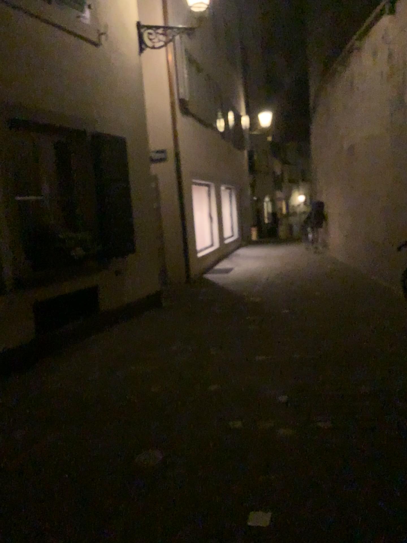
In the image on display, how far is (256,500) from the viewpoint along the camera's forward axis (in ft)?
7.66

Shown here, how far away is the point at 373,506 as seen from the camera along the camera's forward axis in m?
2.24

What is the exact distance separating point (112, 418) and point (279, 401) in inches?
49.5

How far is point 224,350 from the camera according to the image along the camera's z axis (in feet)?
15.7

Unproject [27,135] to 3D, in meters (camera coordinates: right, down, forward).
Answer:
(-1.79, -1.32, 4.68)

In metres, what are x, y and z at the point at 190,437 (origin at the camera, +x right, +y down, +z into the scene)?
(-0.08, 1.15, 3.07)

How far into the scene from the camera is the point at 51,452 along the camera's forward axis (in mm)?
2939

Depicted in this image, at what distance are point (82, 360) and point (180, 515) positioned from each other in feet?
8.33

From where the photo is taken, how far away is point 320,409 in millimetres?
3254

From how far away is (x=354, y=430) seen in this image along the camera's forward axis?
292 centimetres

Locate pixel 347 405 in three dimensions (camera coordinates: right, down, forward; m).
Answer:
(1.04, 1.00, 3.28)

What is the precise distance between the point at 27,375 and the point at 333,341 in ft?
9.80

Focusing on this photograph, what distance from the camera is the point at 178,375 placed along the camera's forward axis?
4168 mm

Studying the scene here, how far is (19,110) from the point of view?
4605 mm

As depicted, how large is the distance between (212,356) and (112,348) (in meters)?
1.11

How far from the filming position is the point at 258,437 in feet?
9.77
